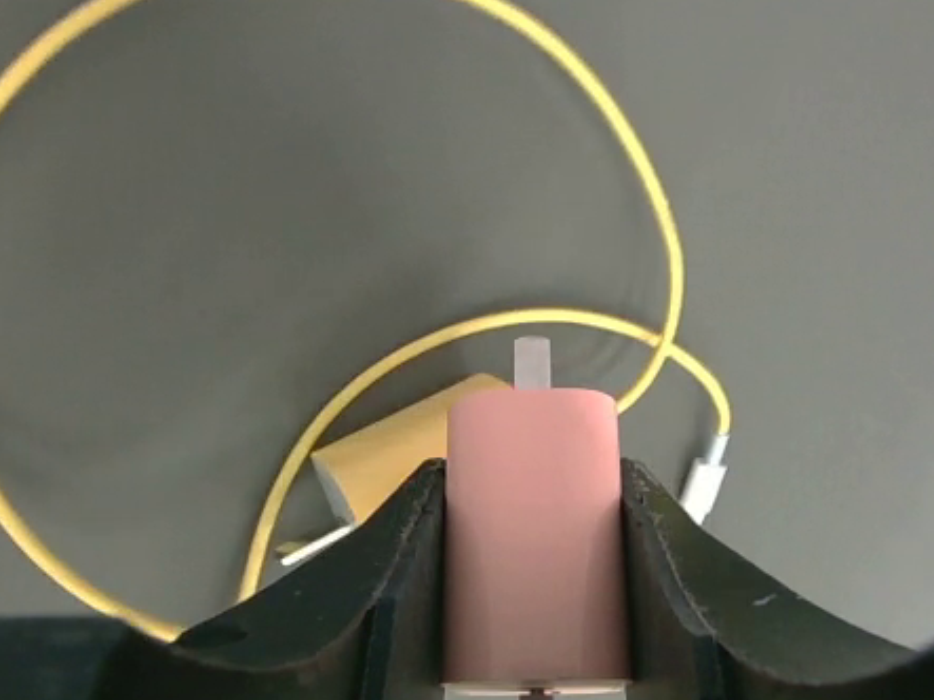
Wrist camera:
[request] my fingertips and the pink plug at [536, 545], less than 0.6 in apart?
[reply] No
